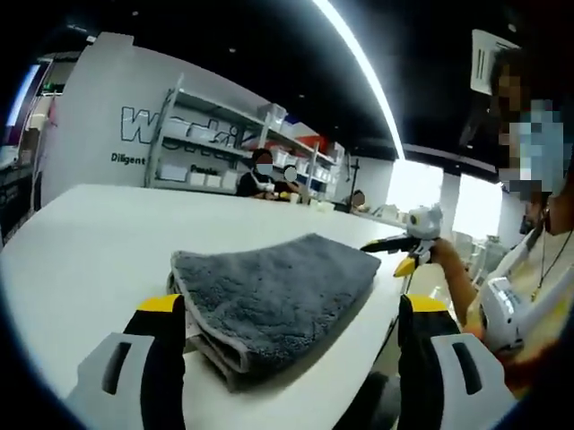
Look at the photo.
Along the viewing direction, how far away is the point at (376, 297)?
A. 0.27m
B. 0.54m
A
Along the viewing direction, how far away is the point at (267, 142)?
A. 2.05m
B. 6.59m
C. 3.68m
C
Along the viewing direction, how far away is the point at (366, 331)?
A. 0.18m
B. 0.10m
A
